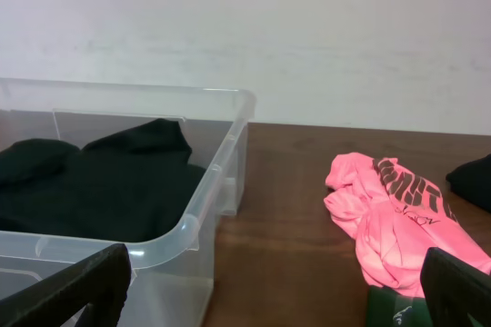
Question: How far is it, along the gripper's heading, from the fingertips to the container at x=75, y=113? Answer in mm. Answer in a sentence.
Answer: The remaining forward travel before the fingers are even with the container at x=75, y=113 is 317 millimeters.

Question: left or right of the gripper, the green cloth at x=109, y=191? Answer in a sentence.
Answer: Measured against the claw, the green cloth at x=109, y=191 lies left.

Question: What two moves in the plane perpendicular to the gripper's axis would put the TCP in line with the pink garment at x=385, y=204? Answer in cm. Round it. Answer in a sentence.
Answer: To center the pink garment at x=385, y=204 on the tool axis, the gripper moves 12 centimeters right and 11 centimeters down.

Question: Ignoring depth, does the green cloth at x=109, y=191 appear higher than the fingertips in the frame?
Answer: Yes.

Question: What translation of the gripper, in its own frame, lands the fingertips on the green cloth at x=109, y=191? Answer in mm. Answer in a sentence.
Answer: The fingertips will meet the green cloth at x=109, y=191 after a gripper-frame move of 173 millimeters left, 82 millimeters down and 191 millimeters forward.

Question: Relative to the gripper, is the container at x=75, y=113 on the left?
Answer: Yes.

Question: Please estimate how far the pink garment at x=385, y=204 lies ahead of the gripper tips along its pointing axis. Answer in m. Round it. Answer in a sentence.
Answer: In the gripper's forward direction, the gap from the tips to the pink garment at x=385, y=204 measures 0.21 meters.

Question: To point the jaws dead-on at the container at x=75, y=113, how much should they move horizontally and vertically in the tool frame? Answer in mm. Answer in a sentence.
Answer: To center the container at x=75, y=113 on the tool axis, the gripper moves 276 millimeters left and 33 millimeters down.

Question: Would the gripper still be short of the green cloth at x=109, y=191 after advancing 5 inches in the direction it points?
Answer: Yes.

